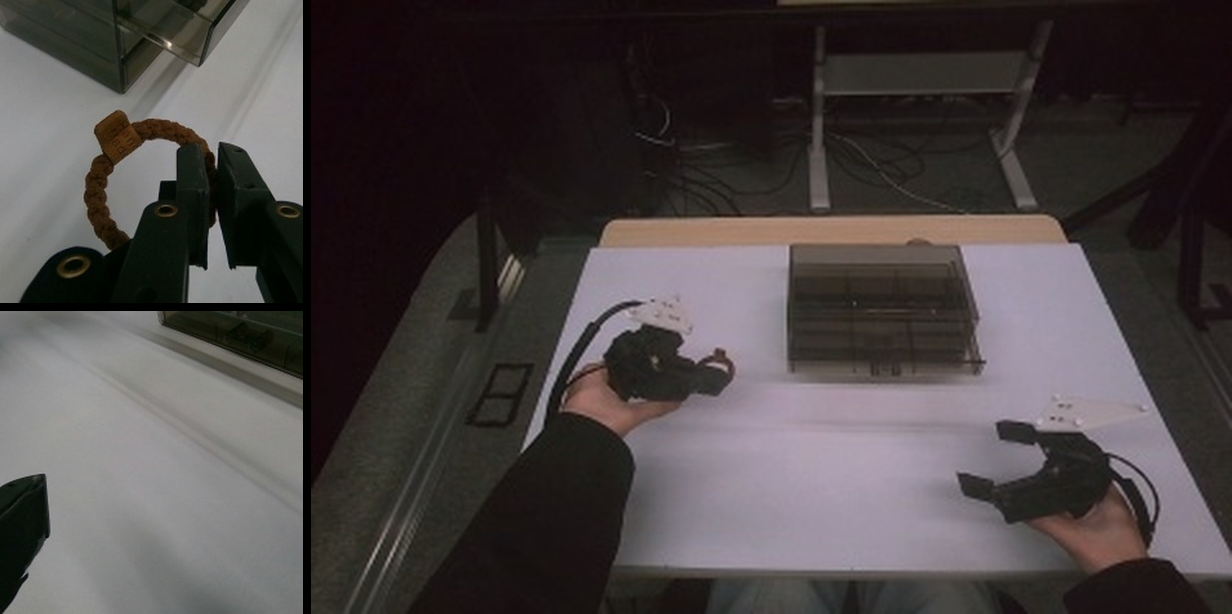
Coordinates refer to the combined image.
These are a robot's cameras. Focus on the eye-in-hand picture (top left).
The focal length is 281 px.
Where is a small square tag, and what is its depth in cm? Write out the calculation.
Location: (117, 135)
Edge pixels: (103, 118), (129, 153)
Size in the image = sqrt((129 - 103)**2 + (153 - 118)**2) = 44 px
Real size ~ 1.4 cm
Depth = focal length * real size / size in the image = 281 * 1.4 / 44 = 8.9 cm
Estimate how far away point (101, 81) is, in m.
0.239
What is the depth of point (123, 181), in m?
0.208
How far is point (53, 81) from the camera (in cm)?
23.8
